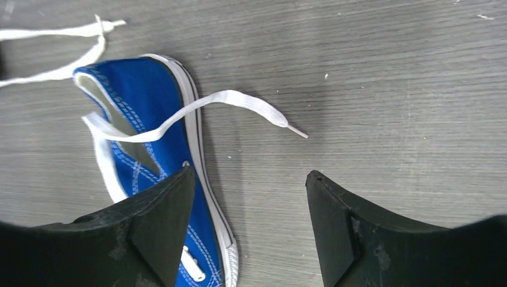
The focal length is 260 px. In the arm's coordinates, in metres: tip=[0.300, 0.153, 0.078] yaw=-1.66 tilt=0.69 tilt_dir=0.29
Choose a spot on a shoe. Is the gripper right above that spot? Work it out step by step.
Shoe: at (141, 89)
Where the gripper would land: (275, 145)
Offset right in the picture ≈ -0.077 m
Offset up in the picture ≈ 0.046 m
Picture right, in the arm's axes = (cos(yaw), sin(yaw)) = (cos(-1.66), sin(-1.66)) = (-0.089, -0.996)
Picture up, in the arm's axes = (-sin(yaw), cos(yaw)) = (0.996, -0.089)
Move = offset right × picture right + offset up × picture up = -0.077 × (-0.089, -0.996) + 0.046 × (0.996, -0.089) = (0.053, 0.073) m
Goal = tip + move = (0.300, 0.153) + (0.053, 0.073) = (0.353, 0.226) m
Length of the move = √(0.053² + 0.073²) = 0.090 m
Lined up (within 0.02 m)? 0.090 ≥ 0.02, so no
